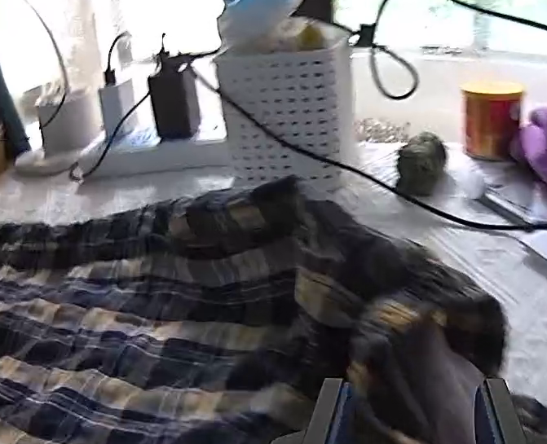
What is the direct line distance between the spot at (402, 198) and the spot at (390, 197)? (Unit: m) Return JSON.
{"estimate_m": 0.009}
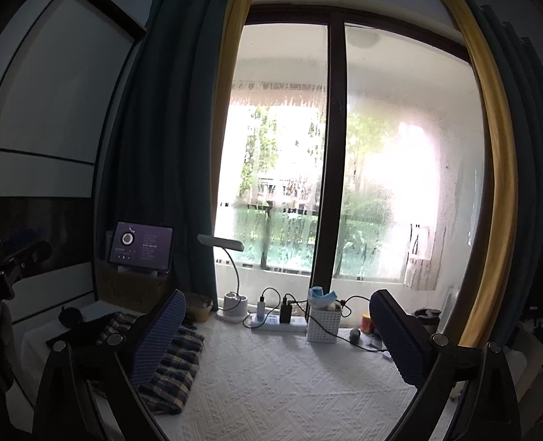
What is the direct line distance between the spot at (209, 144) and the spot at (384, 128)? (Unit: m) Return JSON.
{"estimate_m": 0.617}
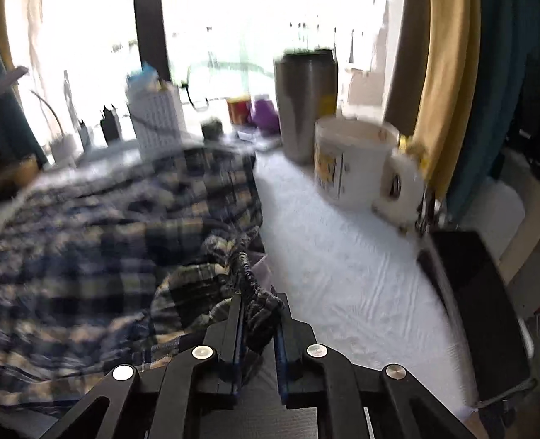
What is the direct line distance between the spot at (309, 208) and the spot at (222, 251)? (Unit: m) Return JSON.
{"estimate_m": 0.144}
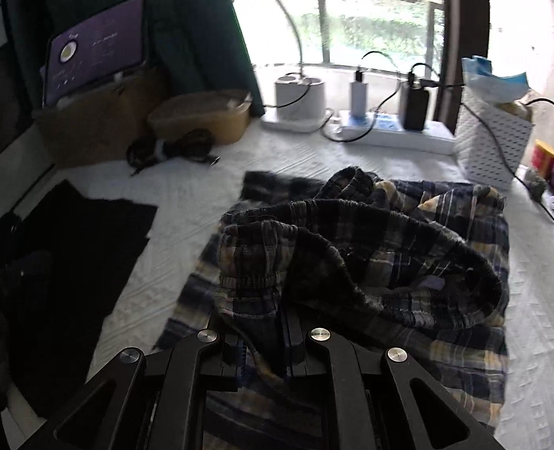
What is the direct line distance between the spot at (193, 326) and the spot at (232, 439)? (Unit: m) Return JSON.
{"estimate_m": 0.092}
